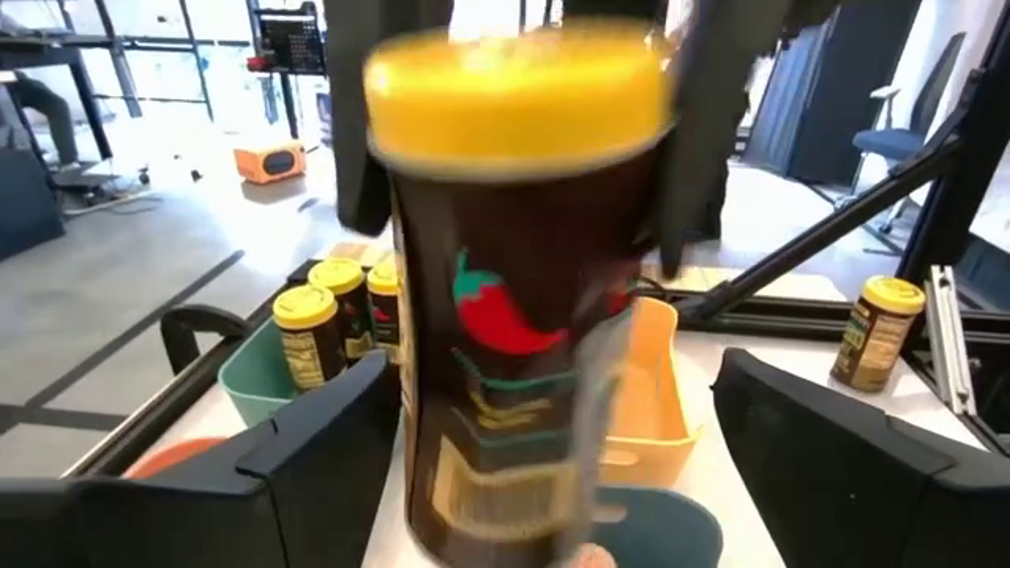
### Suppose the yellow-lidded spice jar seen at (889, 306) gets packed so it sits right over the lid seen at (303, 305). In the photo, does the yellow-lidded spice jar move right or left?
Left

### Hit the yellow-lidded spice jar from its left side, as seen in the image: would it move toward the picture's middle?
No

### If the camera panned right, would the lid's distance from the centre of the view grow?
Yes

